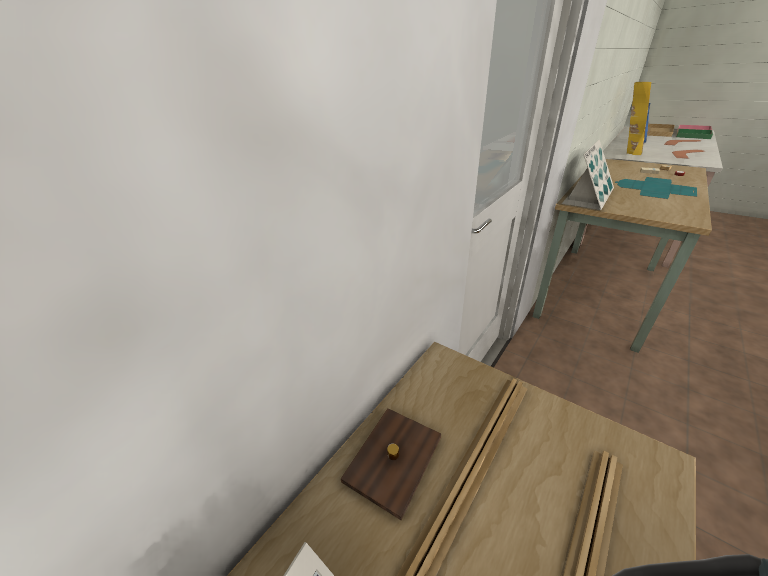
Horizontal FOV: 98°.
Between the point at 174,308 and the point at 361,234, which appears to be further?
the point at 361,234

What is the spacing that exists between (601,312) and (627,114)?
8.896ft

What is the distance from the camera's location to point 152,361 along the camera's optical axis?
13.99 inches

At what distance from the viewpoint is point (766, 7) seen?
282.9 cm

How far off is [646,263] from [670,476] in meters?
2.776

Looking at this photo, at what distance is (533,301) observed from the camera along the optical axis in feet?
7.751

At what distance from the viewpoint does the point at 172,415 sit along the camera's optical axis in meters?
0.393

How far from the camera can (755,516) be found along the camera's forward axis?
1.263m

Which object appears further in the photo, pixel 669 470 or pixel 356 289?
pixel 669 470

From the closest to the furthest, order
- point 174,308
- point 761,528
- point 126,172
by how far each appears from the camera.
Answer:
point 126,172
point 174,308
point 761,528

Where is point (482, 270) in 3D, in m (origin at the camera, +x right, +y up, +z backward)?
(0.440, 0.078, -1.491)

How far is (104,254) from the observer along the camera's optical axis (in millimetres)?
293

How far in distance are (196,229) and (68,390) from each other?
0.606 ft

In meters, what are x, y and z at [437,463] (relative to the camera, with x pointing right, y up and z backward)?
(0.109, -0.359, -0.683)

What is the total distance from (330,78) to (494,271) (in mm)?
1386

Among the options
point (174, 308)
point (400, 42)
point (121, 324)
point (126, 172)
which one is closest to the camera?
point (126, 172)

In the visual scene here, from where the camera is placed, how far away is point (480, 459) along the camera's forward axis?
66.6cm

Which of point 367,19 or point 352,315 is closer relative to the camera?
point 367,19

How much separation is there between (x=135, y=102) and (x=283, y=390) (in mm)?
413

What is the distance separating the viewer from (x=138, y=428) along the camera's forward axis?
1.199ft

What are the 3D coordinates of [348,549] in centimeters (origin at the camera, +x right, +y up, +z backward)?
(-6.0, -44.5, -56.8)

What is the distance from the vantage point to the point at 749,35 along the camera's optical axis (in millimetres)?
2948

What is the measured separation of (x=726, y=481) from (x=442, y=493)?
5.058 ft
